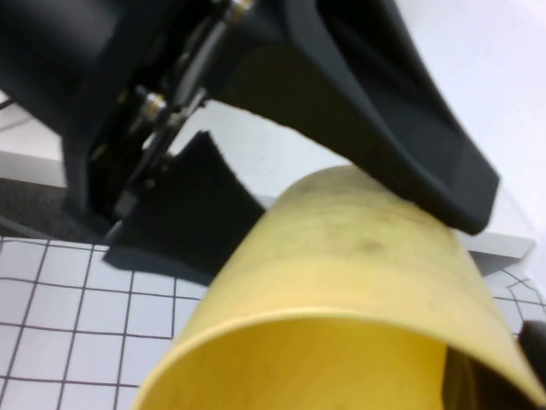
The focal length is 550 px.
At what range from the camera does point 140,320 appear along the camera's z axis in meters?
0.42

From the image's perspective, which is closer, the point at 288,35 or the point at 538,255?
the point at 288,35

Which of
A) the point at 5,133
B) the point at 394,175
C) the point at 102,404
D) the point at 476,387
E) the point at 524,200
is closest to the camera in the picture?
the point at 476,387

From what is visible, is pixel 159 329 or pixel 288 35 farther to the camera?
pixel 159 329

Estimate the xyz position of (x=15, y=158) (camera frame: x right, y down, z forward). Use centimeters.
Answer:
(-21.9, -3.9, 47.6)

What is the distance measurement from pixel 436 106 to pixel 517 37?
591 millimetres

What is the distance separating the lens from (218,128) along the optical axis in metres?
0.56

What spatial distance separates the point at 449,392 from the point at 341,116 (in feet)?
0.20

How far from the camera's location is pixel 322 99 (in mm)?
110

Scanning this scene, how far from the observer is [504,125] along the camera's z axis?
0.65 meters

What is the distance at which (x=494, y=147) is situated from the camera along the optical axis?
0.66m

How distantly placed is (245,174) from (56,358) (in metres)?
0.23

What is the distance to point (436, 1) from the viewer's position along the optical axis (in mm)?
804

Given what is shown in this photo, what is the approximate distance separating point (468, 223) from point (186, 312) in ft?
1.11

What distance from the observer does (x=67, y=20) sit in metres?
0.11

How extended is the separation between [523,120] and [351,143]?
1.886 ft

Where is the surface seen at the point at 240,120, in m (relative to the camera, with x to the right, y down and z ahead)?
(-0.034, -0.088, 0.582)

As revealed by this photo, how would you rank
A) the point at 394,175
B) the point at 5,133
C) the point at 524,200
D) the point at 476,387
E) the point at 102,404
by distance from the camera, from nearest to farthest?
the point at 476,387 → the point at 394,175 → the point at 102,404 → the point at 5,133 → the point at 524,200

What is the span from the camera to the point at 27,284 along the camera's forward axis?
410 mm

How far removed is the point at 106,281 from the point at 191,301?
6.7 cm

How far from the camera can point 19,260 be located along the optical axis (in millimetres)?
423

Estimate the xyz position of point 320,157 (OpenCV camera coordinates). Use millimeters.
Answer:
(49, -49, 570)

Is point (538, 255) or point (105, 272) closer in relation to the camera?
point (105, 272)
